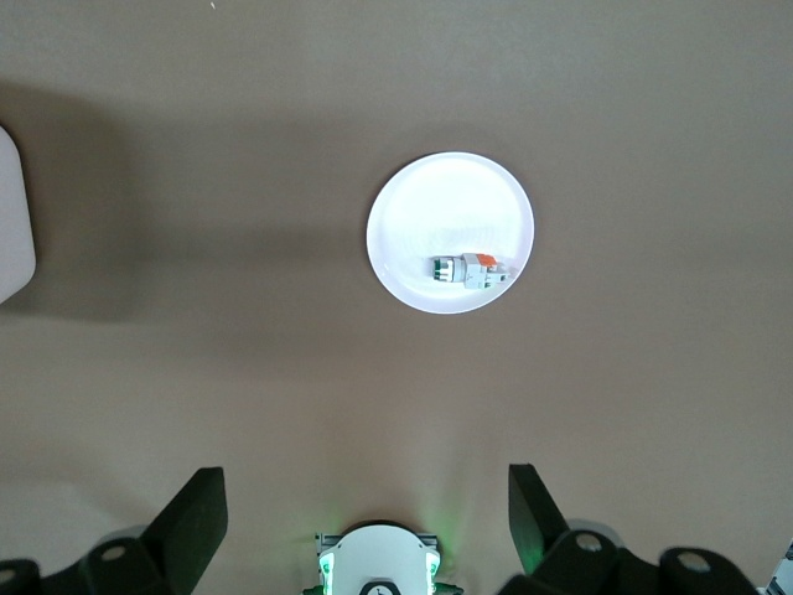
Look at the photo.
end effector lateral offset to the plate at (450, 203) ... 70mm right
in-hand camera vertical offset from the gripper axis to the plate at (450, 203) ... 121mm up
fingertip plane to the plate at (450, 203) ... 376mm
